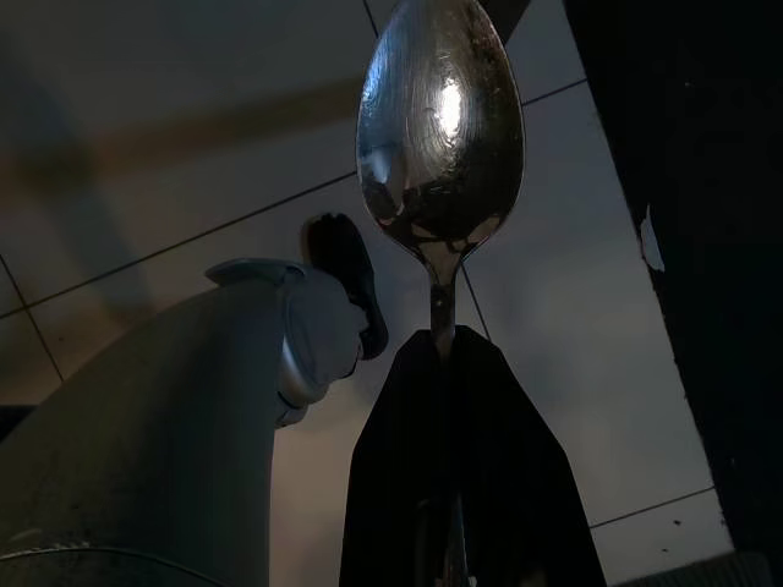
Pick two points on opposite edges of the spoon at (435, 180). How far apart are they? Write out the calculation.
Physical size ≈ 3.6 cm
Edges: (361, 180), (519, 180)
Size in pixels = 519 - 361 = 158 px
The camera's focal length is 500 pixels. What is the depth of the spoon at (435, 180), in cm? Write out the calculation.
Depth = focal length · physical size / size in pixels = 500 · 3.6 / 158 = 11.4 cm
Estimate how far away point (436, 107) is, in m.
0.106
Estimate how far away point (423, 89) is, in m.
0.106
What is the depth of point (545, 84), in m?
0.595
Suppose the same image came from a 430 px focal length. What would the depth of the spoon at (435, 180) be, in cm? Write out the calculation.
Depth = focal length · physical size / size in pixels = 430 · 3.6 / 158 = 9.8 cm
